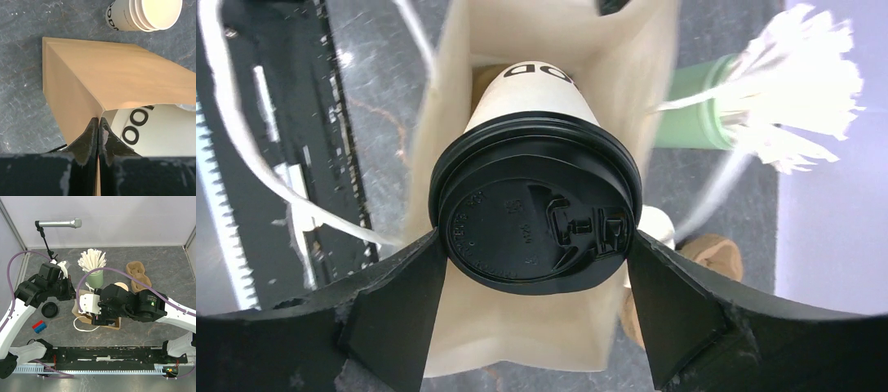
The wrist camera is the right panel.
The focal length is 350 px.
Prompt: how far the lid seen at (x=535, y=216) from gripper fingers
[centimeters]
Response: 1.9 cm

